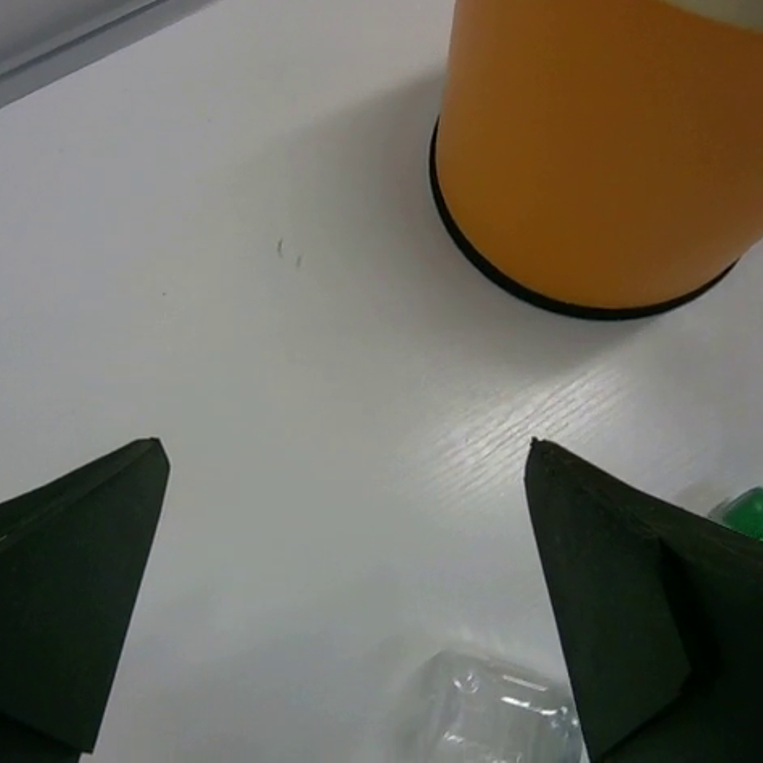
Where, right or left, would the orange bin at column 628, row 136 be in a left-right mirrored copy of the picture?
Left
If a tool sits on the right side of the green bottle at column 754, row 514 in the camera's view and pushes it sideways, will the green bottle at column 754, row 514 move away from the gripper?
No
